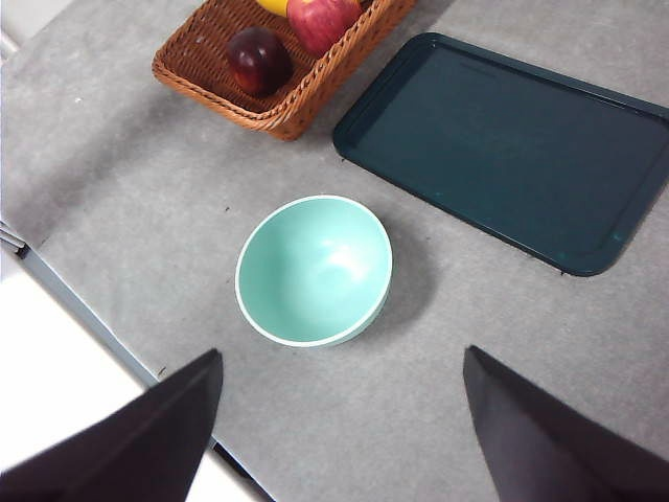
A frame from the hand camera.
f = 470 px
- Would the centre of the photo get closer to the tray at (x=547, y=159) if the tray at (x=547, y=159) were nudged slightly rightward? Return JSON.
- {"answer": "no"}
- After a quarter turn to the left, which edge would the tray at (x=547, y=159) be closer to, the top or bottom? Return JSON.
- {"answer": "top"}
